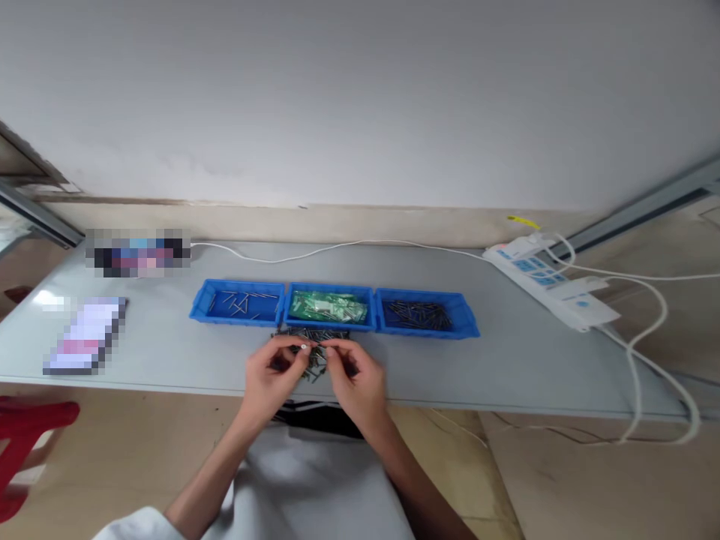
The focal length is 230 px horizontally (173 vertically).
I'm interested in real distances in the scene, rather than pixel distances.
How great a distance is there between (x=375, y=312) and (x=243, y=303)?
0.23 metres

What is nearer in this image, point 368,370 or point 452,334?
point 368,370

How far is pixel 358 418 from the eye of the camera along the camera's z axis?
298mm

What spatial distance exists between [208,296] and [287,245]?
242mm

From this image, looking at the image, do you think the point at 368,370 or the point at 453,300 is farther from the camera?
the point at 453,300

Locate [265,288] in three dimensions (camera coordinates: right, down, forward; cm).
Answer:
(-17.4, 4.6, 41.1)

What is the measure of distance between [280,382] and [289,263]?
1.053ft

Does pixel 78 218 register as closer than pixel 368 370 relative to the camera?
No

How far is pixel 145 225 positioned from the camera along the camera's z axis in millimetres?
392

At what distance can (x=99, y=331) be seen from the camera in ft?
1.01

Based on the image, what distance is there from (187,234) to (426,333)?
1.662 feet

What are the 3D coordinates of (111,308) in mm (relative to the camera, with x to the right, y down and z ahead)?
(-455, 96, 330)

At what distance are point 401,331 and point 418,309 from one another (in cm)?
8.1

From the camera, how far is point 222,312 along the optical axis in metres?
0.37

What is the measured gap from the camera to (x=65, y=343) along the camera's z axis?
0.27 metres

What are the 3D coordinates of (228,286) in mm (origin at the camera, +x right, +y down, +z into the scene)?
(-244, 41, 393)

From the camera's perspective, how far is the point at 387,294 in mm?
445

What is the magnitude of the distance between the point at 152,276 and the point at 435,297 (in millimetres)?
543

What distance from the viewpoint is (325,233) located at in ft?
1.70

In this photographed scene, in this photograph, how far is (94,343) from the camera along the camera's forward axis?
300 millimetres

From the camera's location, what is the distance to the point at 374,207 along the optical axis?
1.566 feet
